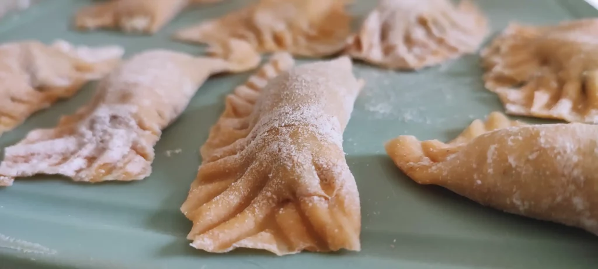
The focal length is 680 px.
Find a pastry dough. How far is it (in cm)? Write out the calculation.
Location: (280, 164)
Edges: (246, 246), (321, 62)
Apparent span = √((321 − 246)² + (246 − 62)²) = 199 px
Physical span ≈ 6.2 cm
Depth = focal length × physical span / apparent span = 680 × 6.2 / 199 = 21.2 cm
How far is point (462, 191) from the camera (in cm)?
20.6
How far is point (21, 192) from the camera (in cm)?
22.4
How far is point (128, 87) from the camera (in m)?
0.253
